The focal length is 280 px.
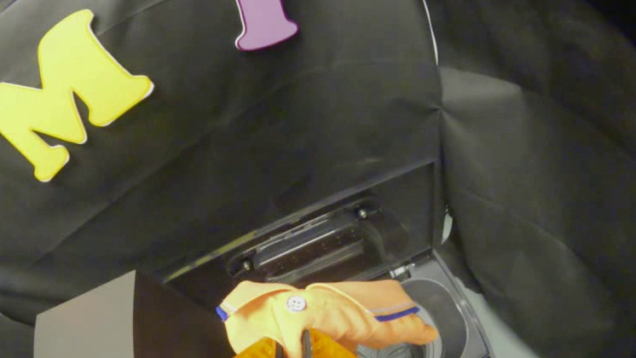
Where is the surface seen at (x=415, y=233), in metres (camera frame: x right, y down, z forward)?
(0.146, 0.088, 0.383)

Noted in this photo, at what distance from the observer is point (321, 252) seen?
0.343 metres

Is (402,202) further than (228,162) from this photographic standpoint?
No

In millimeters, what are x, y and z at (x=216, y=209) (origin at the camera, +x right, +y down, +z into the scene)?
(-245, 79, 635)

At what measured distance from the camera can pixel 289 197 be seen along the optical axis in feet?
2.368

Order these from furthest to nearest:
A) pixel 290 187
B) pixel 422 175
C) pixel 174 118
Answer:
pixel 290 187
pixel 174 118
pixel 422 175

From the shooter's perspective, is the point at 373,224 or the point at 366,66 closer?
the point at 373,224

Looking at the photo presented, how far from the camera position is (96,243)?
49.3 cm

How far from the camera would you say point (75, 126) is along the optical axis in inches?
13.98

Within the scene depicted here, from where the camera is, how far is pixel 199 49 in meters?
0.431

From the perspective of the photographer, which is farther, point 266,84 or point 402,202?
point 266,84

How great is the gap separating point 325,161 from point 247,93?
0.887 ft

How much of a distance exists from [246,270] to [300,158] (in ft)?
1.295

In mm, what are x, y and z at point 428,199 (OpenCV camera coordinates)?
(147, 26, 345)

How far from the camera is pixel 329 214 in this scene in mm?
315

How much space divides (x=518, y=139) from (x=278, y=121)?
50.7 cm

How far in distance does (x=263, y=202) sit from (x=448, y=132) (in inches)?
20.08

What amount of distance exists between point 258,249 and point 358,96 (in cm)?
44.3

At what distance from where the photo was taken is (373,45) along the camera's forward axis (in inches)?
20.19

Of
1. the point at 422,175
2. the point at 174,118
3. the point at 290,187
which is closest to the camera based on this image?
the point at 422,175

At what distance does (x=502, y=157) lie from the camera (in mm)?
494

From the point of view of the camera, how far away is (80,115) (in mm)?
352

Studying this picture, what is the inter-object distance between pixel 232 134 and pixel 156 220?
0.961ft
